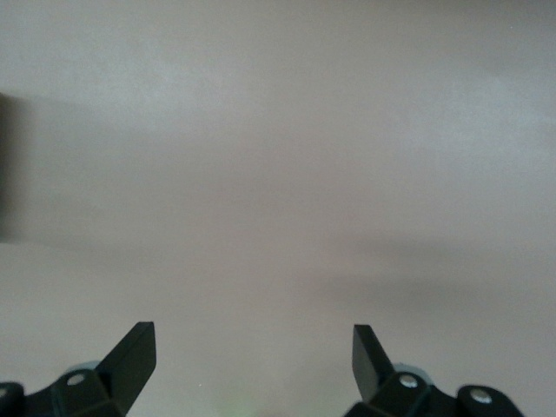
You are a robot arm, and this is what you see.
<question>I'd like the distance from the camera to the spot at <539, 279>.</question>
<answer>Approximately 584 mm.</answer>
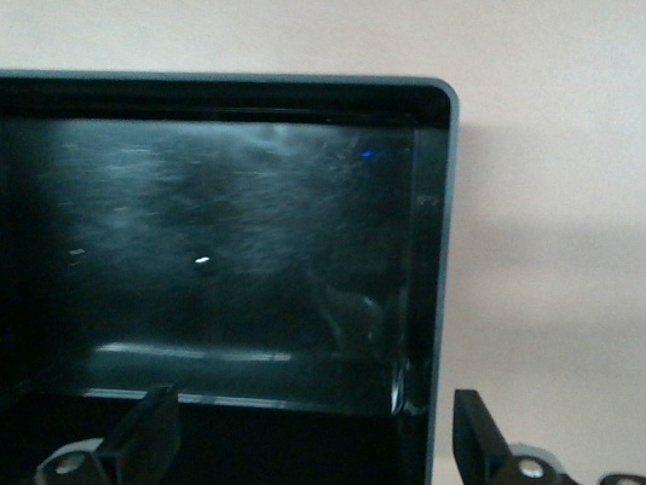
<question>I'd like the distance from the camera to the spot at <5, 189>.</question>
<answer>Approximately 344 mm.</answer>
